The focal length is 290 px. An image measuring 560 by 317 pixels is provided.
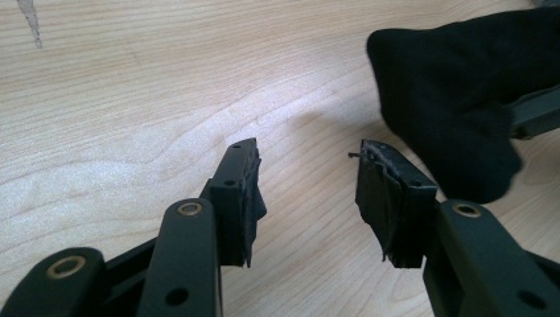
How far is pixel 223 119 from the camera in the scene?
0.476 ft

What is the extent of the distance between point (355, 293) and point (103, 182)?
0.130 m

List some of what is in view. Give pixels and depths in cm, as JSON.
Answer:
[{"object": "sock", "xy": [456, 99], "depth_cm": 11.4}]

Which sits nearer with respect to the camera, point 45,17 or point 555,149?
point 45,17

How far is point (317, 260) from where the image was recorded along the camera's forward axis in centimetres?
14.3

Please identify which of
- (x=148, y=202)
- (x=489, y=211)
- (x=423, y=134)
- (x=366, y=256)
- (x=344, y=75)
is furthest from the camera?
(x=344, y=75)

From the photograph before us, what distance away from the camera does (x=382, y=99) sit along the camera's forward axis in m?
0.116

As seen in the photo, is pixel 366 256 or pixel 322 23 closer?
pixel 366 256

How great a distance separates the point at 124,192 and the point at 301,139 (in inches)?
3.52

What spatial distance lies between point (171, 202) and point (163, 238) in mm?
69

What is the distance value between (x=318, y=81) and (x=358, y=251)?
3.91 inches

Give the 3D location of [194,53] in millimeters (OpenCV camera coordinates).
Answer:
(-44, -55, 149)

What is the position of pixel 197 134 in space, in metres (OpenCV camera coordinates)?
(-0.040, -0.012, 0.139)

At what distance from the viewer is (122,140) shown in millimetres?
126

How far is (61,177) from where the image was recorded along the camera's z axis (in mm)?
115

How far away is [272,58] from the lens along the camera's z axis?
6.46 inches

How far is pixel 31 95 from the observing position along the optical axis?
0.119m

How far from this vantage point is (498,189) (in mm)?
106
